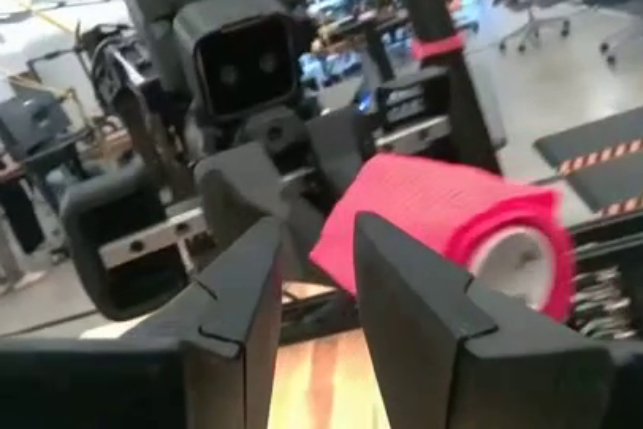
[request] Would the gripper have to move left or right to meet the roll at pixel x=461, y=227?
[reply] right
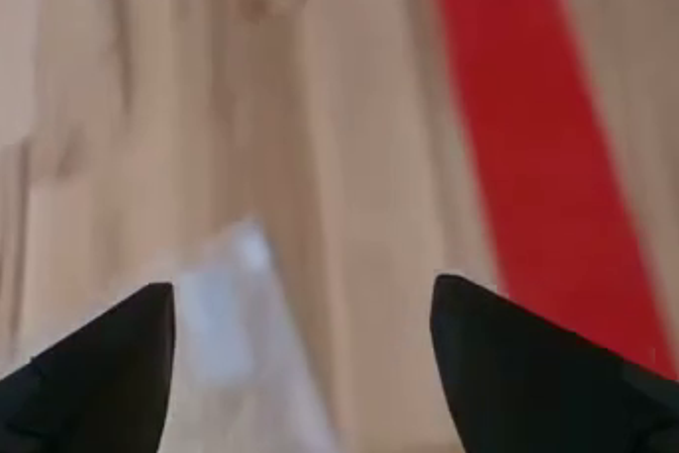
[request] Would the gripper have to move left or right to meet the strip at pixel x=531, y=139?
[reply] right
